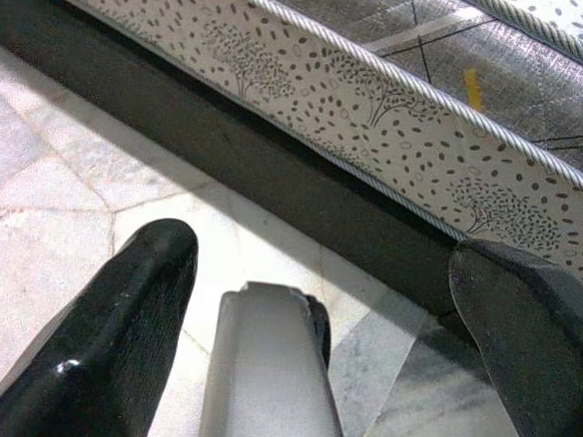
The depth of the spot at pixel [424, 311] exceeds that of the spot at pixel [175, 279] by 517 mm.
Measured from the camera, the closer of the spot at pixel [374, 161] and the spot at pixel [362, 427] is the spot at pixel [374, 161].
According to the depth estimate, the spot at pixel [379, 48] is 313 mm from the camera.
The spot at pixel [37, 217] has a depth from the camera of 586 mm.
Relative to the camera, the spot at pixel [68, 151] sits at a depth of 629 mm.
